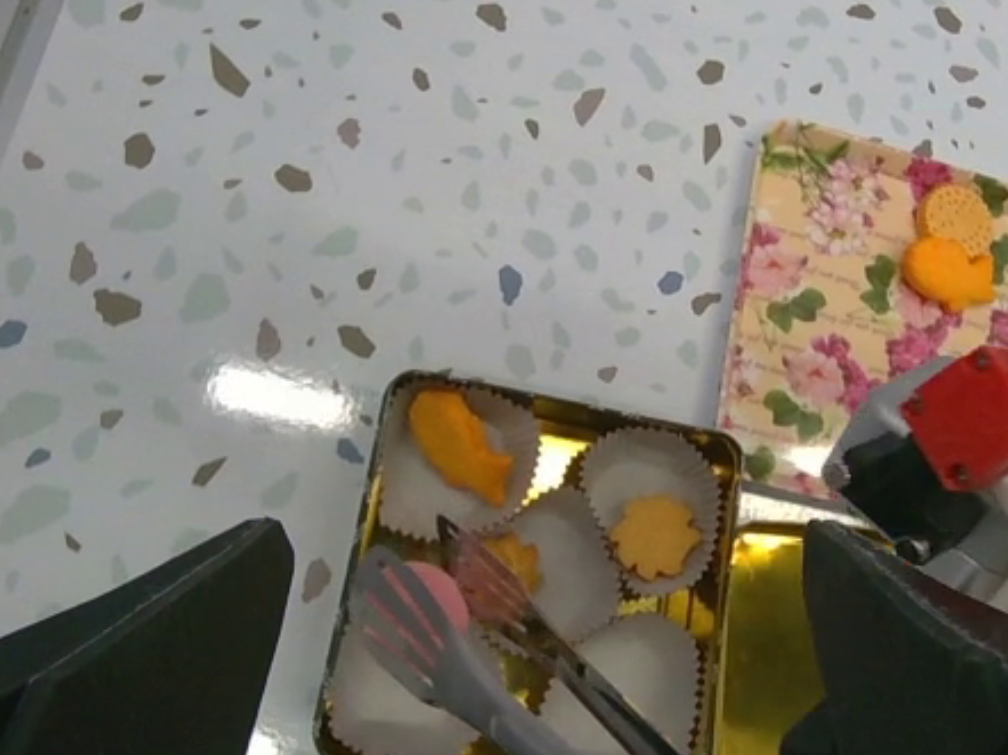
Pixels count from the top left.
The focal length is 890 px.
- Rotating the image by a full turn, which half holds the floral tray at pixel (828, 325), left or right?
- right
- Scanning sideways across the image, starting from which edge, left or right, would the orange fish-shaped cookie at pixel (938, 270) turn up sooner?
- right
